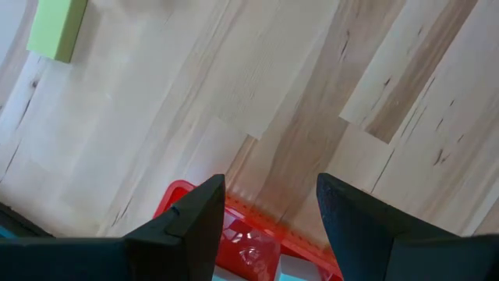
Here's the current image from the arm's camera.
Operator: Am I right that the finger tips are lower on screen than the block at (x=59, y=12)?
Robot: Yes.
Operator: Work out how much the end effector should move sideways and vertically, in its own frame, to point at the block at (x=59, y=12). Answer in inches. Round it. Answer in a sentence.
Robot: In the gripper's own frame, pointing the fingers straight at the block at (x=59, y=12) calls for a shift of 7 in left and 3 in up.
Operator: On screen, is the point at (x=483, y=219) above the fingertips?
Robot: No.
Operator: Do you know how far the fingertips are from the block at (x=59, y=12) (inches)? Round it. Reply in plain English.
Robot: Straight-line range from the fingertips to the block at (x=59, y=12): 9 in.
